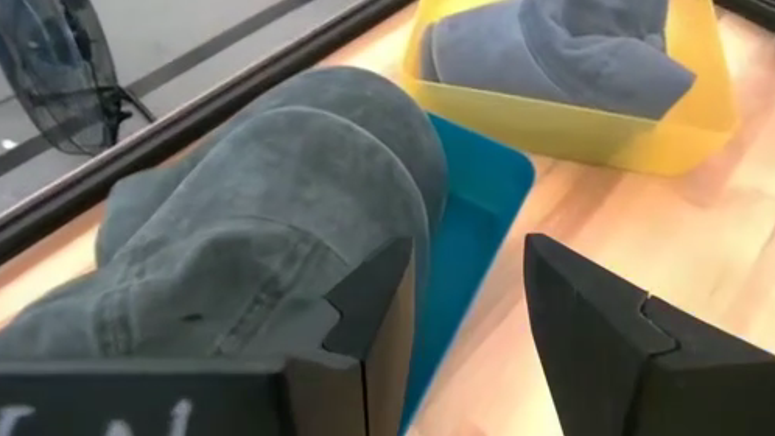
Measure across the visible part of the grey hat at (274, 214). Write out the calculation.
Real span ≈ 23.5 cm
Opposite edges: (23, 310), (441, 152)
Apparent span = sqrt((441 - 23)^2 + (310 - 152)^2) = 447 px
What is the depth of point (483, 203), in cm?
38.4
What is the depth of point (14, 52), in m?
1.191
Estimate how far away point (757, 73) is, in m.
0.497
